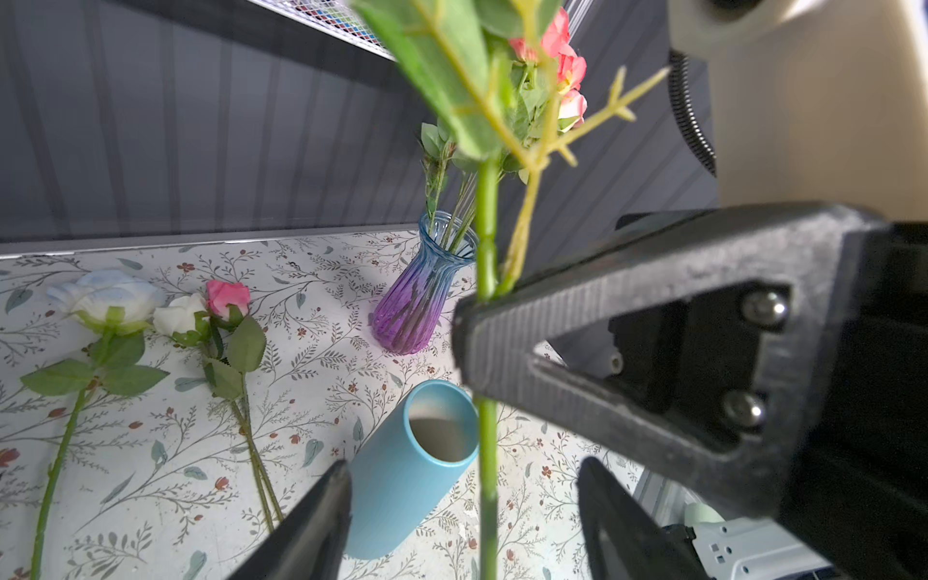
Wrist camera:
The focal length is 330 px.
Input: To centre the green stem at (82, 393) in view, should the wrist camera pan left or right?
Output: left
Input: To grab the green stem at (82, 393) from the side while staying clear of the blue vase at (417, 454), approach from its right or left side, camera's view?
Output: left
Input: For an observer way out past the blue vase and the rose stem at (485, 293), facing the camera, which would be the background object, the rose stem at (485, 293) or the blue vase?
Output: the rose stem
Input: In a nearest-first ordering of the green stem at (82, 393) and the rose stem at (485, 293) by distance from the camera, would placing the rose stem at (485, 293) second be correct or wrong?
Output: wrong
